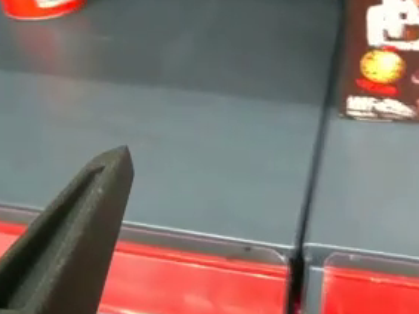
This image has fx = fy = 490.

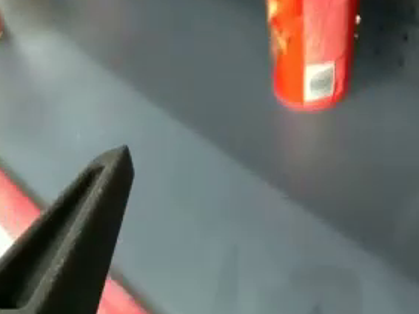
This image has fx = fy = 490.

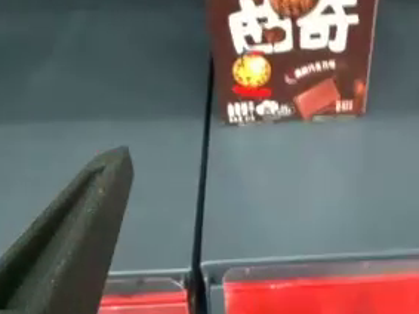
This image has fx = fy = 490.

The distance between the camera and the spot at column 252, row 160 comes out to 28 cm.
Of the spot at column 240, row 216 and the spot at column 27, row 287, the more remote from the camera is the spot at column 240, row 216.
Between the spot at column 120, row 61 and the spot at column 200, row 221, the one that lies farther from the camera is the spot at column 120, row 61.
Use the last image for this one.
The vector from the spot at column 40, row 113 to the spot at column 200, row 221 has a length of 15 cm.
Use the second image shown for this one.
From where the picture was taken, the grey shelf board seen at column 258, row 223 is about 35 cm away.
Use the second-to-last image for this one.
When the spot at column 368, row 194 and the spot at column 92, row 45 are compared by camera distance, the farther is the spot at column 92, row 45.
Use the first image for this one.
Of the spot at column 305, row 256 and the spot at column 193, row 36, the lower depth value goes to the spot at column 305, row 256.
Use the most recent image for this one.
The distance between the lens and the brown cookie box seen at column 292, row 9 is 26 cm.
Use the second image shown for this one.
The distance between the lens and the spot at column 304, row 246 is 33 cm.
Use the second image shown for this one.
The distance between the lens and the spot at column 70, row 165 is 41 cm.
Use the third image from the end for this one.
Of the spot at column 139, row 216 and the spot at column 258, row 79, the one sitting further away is the spot at column 258, row 79.
